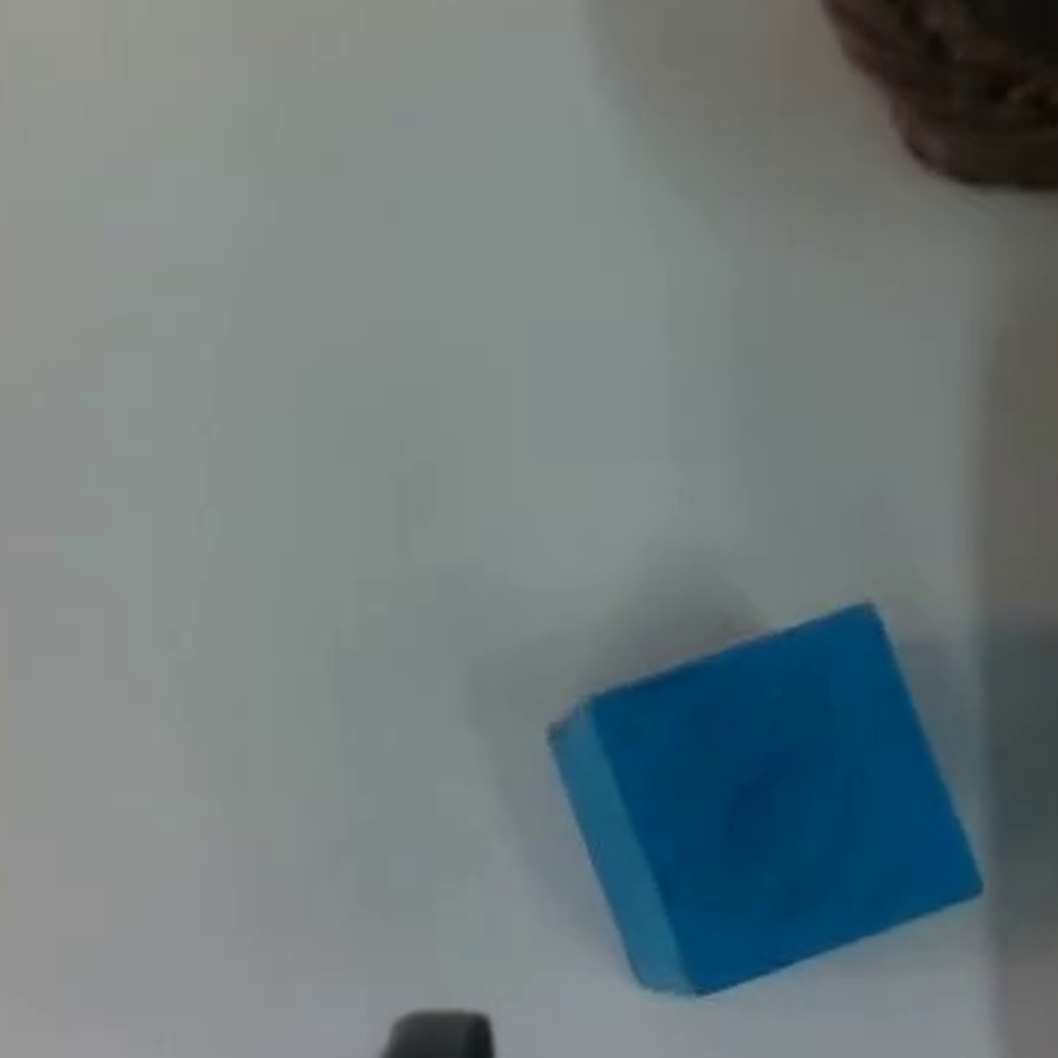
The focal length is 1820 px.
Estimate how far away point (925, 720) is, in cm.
33.5
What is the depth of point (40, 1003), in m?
0.305
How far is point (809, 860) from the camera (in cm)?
27.8
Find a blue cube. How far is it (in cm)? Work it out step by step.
Location: (768, 800)
Edges: (707, 657), (817, 952)
Apparent span = √((817 - 707)² + (952 - 657)²) = 315 px
Actual span ≈ 4.8 cm
Depth = focal length × actual span / apparent span = 1820 × 4.8 / 315 = 27.7 cm
